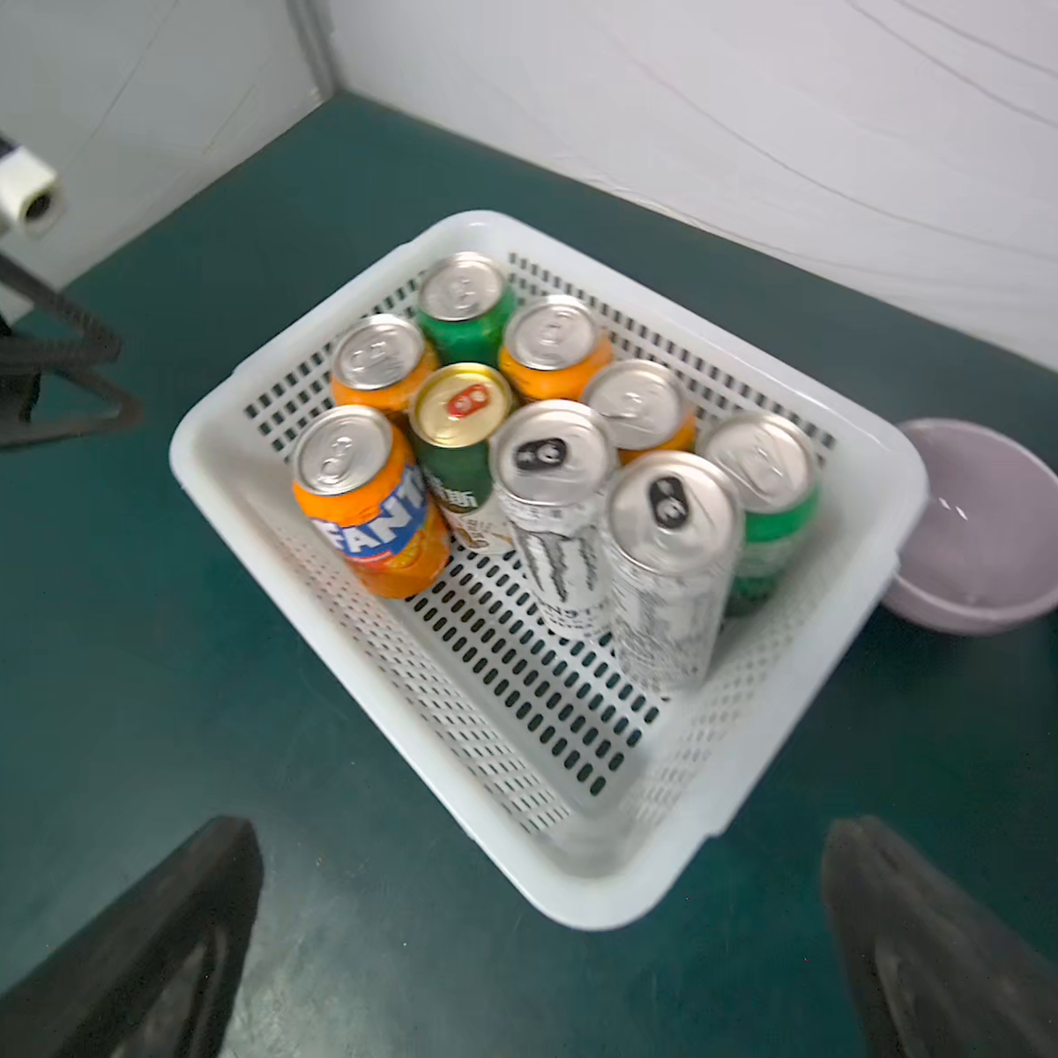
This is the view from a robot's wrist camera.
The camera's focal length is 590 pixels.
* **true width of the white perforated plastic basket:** 0.355 metres
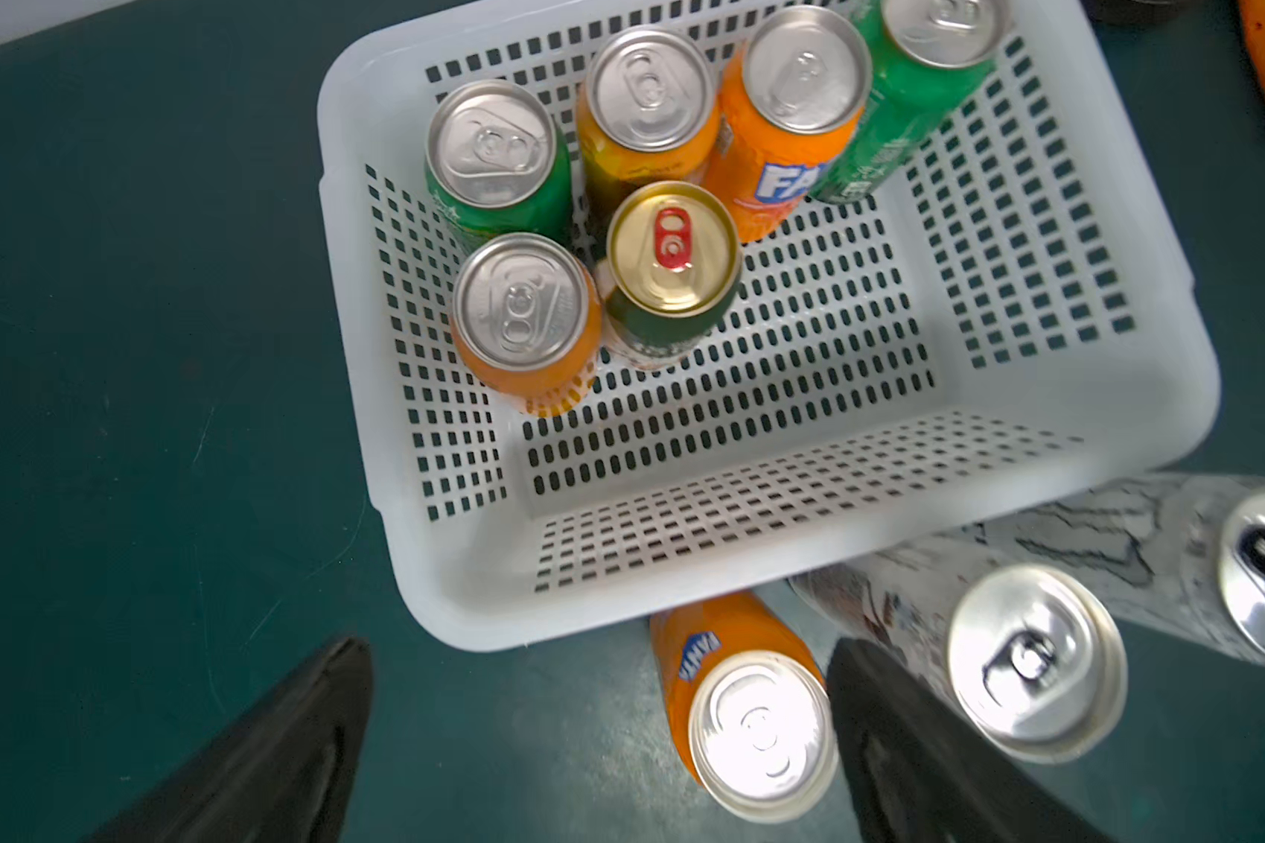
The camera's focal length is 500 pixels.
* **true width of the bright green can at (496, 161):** 0.060 metres
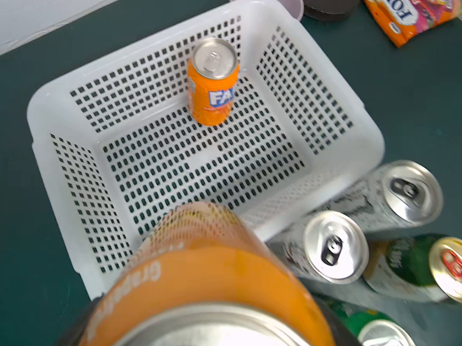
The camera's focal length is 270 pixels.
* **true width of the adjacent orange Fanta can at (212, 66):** 0.056 metres
